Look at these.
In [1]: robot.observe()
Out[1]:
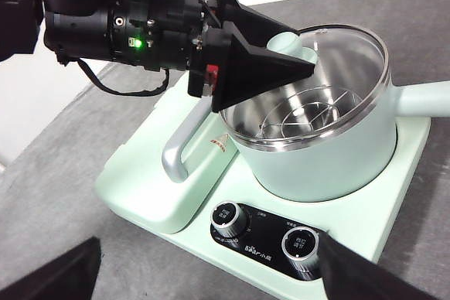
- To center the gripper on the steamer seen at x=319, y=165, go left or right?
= right
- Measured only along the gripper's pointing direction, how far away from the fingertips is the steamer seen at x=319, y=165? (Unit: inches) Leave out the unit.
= 6.8
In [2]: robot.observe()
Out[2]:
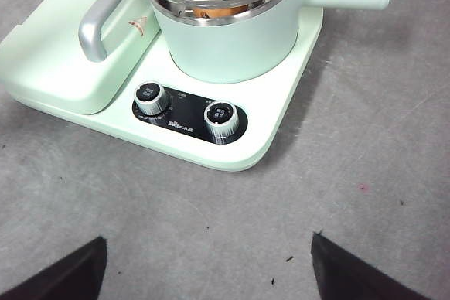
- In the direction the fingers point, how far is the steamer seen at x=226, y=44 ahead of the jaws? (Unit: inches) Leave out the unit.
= 9.8
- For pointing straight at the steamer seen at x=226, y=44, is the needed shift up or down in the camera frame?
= up
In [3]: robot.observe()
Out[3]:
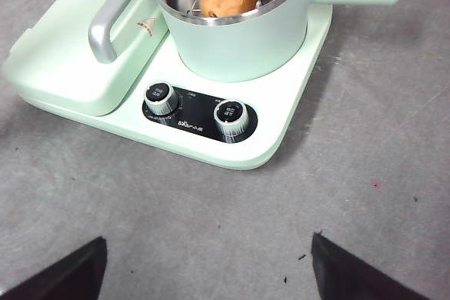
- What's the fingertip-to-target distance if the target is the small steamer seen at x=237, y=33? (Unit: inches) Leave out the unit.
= 9.9
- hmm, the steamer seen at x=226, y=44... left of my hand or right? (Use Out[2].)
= right
